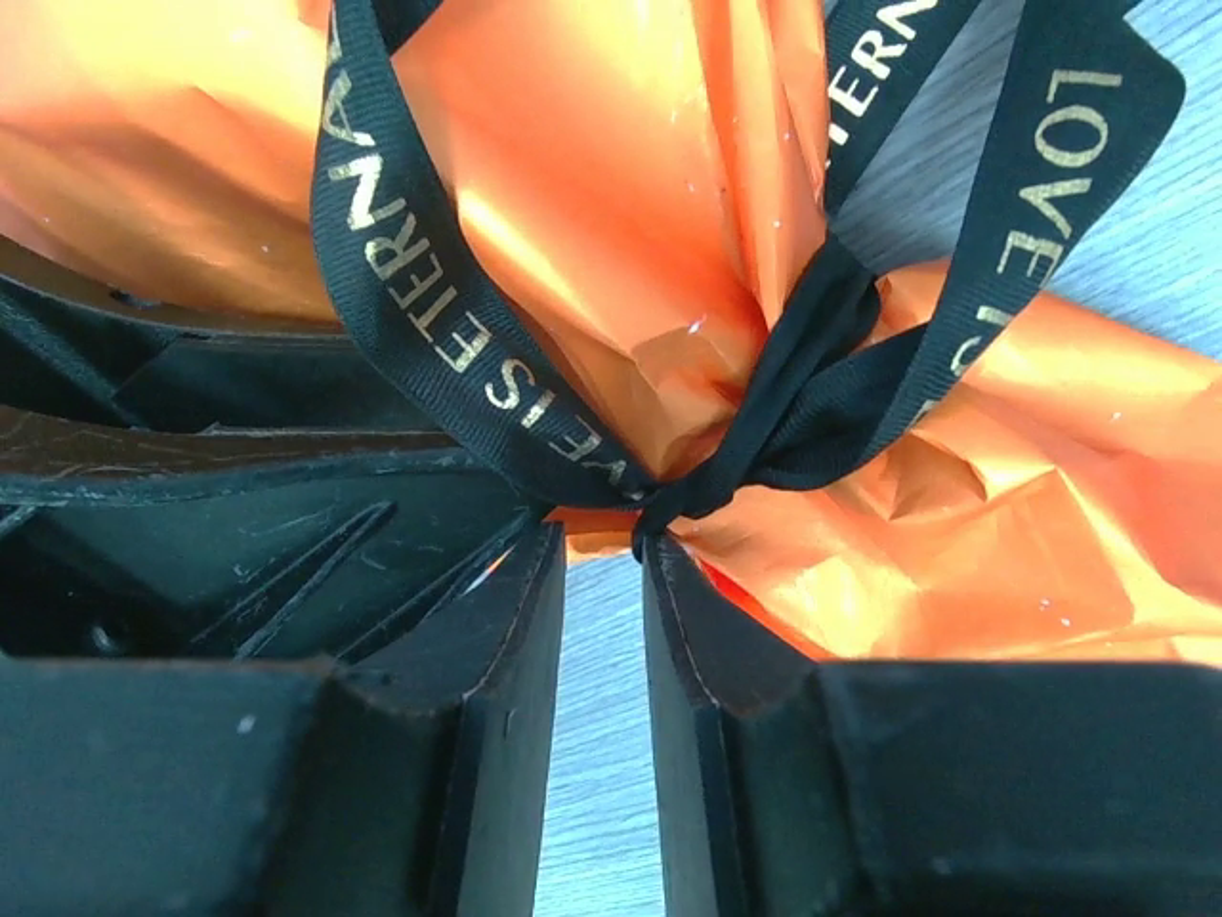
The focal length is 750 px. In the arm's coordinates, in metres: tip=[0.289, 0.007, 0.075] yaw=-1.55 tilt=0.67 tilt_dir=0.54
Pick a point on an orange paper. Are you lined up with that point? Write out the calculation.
Orange paper: at (631, 151)
Going straight down, the gripper lands at: (604, 542)
Offset right in the picture: about 0.006 m
Offset up in the picture: about 0.073 m
Picture right, in the arm's axes = (cos(yaw), sin(yaw)) = (cos(-1.55), sin(-1.55)) = (0.021, -1.000)
Picture up, in the arm's axes = (-sin(yaw), cos(yaw)) = (1.000, 0.021)
Move = offset right * picture right + offset up * picture up = 0.006 * (0.021, -1.000) + 0.073 * (1.000, 0.021) = (0.073, -0.004) m
New position = tip + move = (0.289, 0.007) + (0.073, -0.004) = (0.362, 0.003) m
Distance to move = sqrt(0.073^2 + (-0.004)^2) = 0.073 m
Lined up (within 0.02 m)? 0.073 >= 0.02, so no
